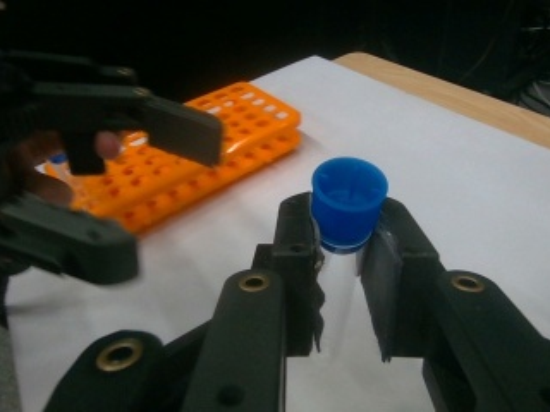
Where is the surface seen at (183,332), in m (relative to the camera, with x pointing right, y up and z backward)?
(-0.067, -0.093, -0.281)

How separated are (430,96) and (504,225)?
269mm

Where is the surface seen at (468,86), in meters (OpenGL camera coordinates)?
(0.785, 0.485, -1.456)

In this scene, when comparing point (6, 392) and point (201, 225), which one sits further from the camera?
point (6, 392)

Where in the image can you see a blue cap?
[349,205]

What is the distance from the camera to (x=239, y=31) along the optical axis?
1.16m

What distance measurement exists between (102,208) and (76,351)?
0.11 metres

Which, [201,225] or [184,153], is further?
[201,225]

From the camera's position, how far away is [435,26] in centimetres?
140.7

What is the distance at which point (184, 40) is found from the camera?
1047 millimetres

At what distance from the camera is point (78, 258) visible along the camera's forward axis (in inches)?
4.79

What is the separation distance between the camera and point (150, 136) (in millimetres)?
189

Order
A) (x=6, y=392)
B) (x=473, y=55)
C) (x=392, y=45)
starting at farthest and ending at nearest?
(x=392, y=45) → (x=473, y=55) → (x=6, y=392)

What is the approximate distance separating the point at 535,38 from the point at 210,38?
52.70 inches

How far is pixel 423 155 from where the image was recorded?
0.39 metres

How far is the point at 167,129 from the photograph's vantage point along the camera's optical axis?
0.605 feet

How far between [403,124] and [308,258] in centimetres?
41.8

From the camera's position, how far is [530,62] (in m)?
1.53
